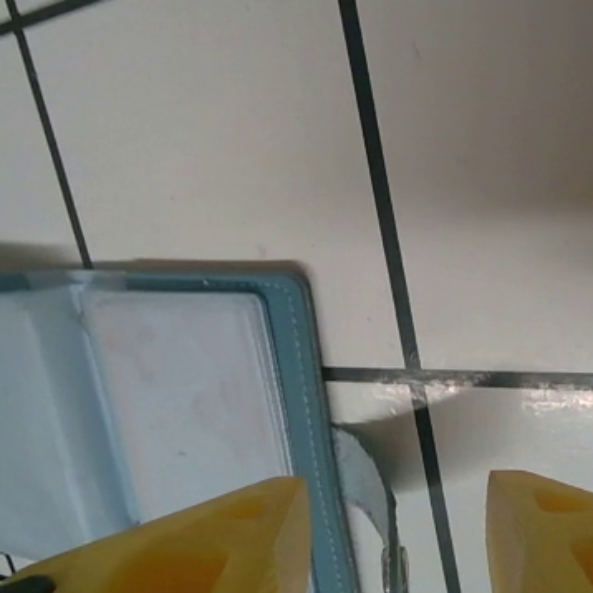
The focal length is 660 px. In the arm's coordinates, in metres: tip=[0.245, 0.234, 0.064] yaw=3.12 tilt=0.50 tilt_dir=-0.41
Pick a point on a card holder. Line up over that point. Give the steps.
Card holder: at (100, 424)
Going straight down, the gripper lands at: (509, 362)
Offset right in the image ≈ -0.122 m
Offset up in the image ≈ -0.041 m
Image right, in the arm's axes = (cos(yaw), sin(yaw)) = (cos(3.12), sin(3.12)) = (-1.000, 0.022)
Image up, in the arm's axes = (-sin(yaw), cos(yaw)) = (-0.022, -1.000)
Move = offset right × image right + offset up × image up = -0.122 × (-1.000, 0.022) + (-0.041) × (-0.022, -1.000) = (0.123, 0.038) m
New position = tip + move = (0.245, 0.234) + (0.123, 0.038) = (0.368, 0.272) m
Distance to move = √(0.123² + 0.038²) = 0.129 m
Lined up already (within 0.02 m)? 0.129 ≥ 0.02, so no
